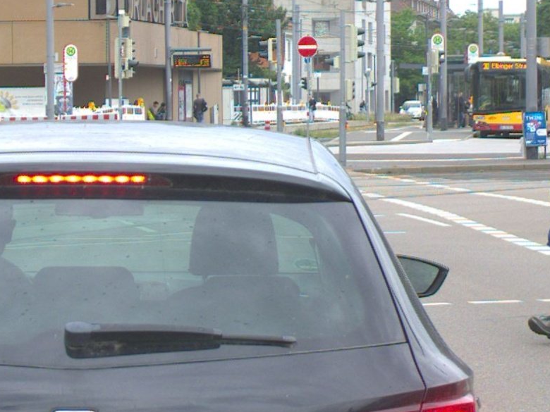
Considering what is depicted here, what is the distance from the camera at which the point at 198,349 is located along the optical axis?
4443 mm

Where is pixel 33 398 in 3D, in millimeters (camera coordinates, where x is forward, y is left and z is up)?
(4324, 432, -344)

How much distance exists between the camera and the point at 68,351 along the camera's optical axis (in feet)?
14.7

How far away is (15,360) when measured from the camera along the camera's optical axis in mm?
4350

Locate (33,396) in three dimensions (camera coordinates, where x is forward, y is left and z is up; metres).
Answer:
(4.38, 0.44, -0.34)

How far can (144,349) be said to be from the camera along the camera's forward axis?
4346 millimetres

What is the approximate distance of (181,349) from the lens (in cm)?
438

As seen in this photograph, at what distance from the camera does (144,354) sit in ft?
14.2

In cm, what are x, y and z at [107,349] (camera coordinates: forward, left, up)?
(435, 30, -26)

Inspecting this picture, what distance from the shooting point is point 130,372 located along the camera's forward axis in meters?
4.37

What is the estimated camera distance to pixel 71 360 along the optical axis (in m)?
4.34

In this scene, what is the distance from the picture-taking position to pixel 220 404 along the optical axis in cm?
437
